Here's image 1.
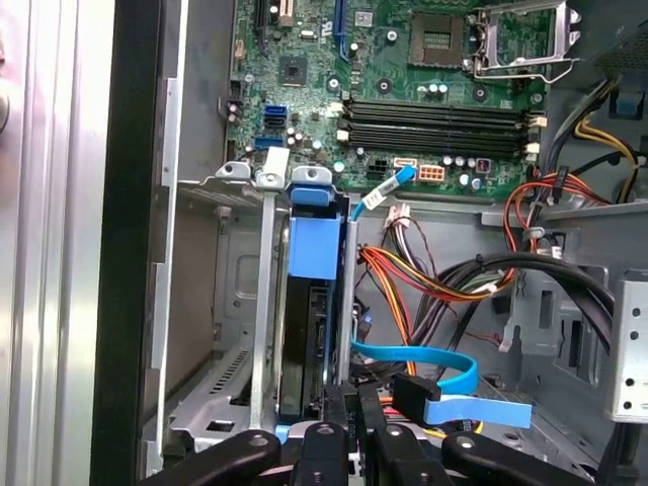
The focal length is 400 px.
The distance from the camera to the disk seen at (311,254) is 0.18 metres.
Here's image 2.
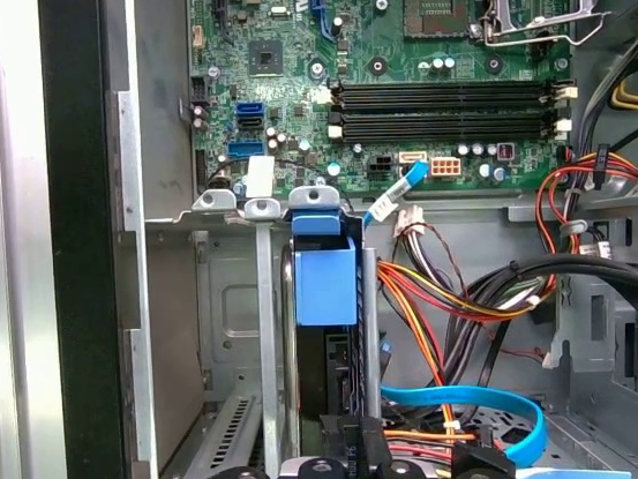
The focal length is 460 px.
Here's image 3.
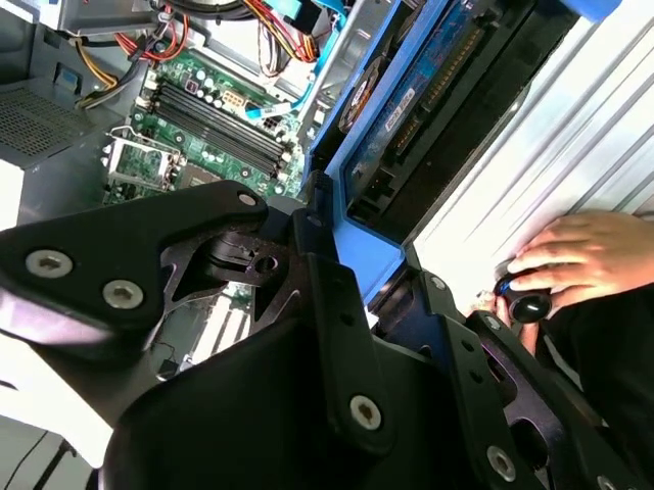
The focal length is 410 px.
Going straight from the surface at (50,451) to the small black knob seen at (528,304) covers 1.62 metres.
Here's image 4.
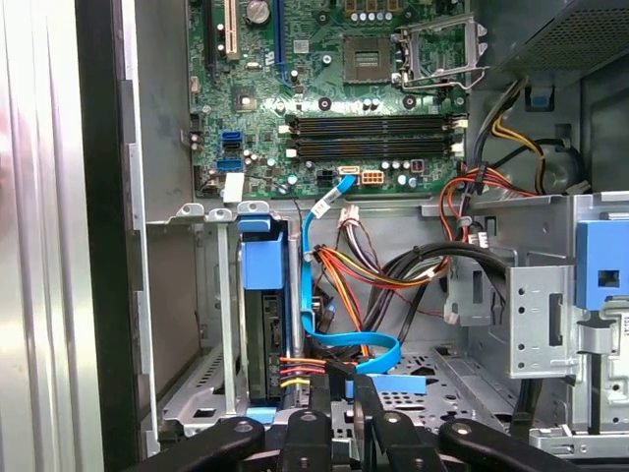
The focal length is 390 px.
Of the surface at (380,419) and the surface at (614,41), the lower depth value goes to the surface at (380,419).
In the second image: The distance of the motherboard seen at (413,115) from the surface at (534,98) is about 0.08 metres.
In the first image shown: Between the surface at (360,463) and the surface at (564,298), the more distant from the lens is the surface at (564,298).
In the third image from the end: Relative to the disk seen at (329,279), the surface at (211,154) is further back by 0.14 metres.
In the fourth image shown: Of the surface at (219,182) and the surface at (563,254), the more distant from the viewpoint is the surface at (219,182).
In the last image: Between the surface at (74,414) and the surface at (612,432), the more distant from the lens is the surface at (74,414).
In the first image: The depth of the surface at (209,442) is 0.18 metres.
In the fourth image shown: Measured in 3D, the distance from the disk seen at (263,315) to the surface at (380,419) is 0.12 metres.
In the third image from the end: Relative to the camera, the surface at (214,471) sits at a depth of 0.20 metres.
